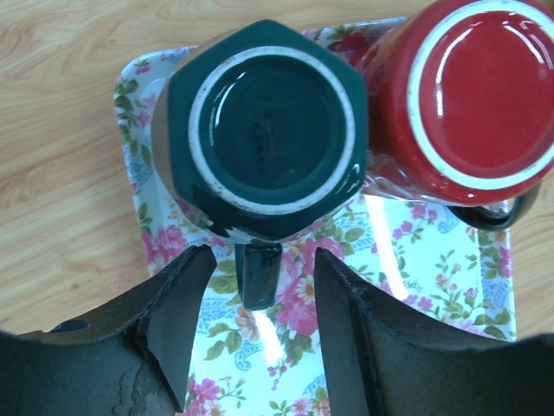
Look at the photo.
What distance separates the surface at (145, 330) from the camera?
~0.072 metres

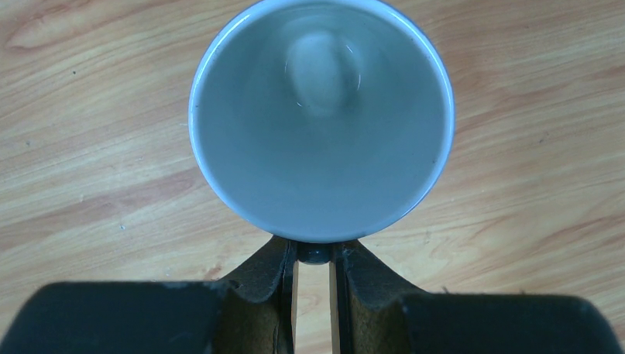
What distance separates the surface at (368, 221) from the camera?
~0.099 metres

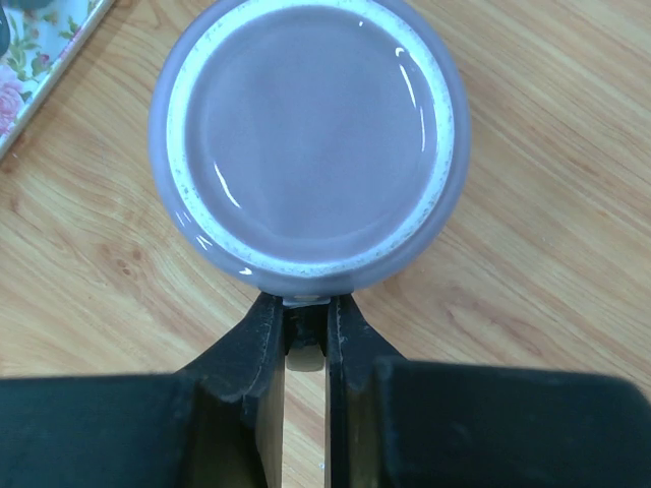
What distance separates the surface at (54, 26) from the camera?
~0.209 metres

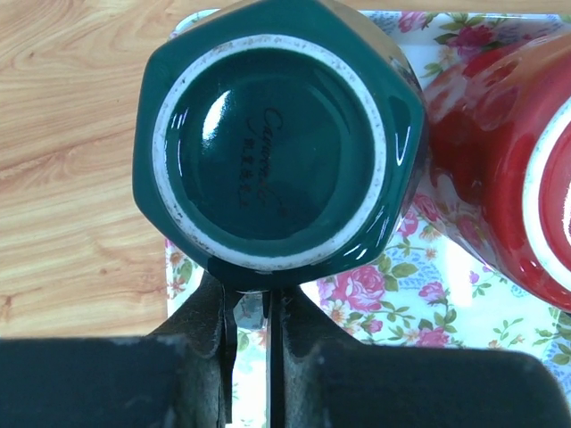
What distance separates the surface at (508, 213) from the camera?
~0.107 metres

